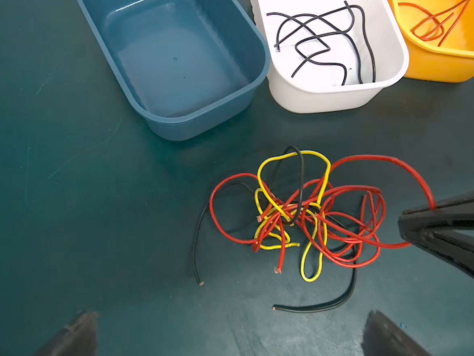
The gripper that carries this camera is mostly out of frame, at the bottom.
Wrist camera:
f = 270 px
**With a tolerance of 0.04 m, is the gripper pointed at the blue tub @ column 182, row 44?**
No.

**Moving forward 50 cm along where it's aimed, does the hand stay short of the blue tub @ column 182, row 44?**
No.

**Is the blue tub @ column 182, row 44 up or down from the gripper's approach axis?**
Up.

